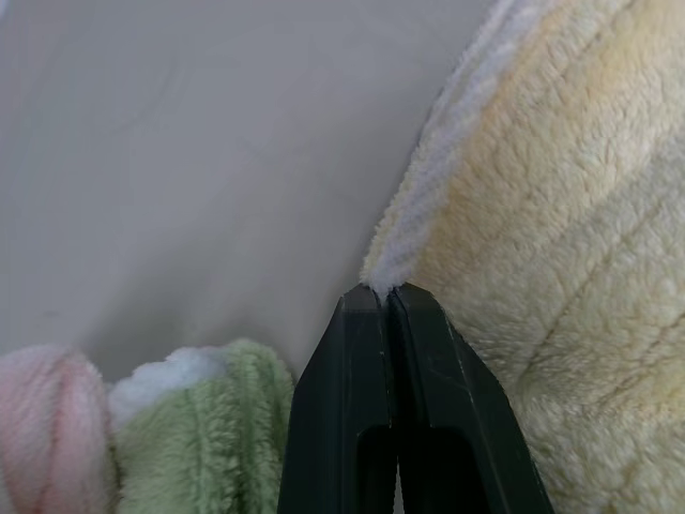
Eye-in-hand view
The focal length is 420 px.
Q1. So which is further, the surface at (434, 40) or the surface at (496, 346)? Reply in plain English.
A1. Ranking the surface at (434, 40) and the surface at (496, 346) by depth, the farther comes out as the surface at (434, 40).

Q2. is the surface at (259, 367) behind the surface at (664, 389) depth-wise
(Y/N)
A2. Y

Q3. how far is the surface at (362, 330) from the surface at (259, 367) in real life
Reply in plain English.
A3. A straight line from the surface at (259, 367) to the surface at (362, 330) would be 5.0 centimetres long.

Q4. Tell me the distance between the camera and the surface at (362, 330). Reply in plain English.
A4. The range from the camera to the surface at (362, 330) is 7.3 centimetres.

